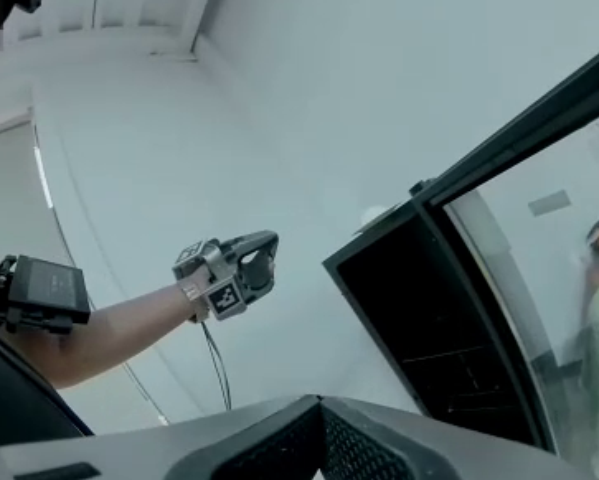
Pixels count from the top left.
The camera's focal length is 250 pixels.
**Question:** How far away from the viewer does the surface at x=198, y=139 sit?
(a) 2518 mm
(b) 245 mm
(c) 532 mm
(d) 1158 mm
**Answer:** d

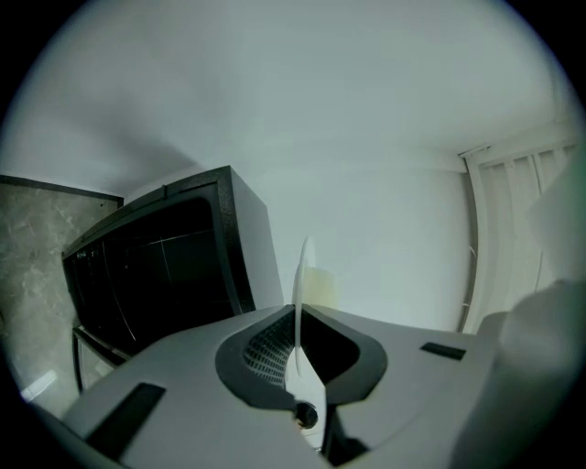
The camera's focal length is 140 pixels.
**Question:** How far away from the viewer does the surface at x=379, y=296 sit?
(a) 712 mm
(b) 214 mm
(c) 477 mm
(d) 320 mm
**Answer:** a

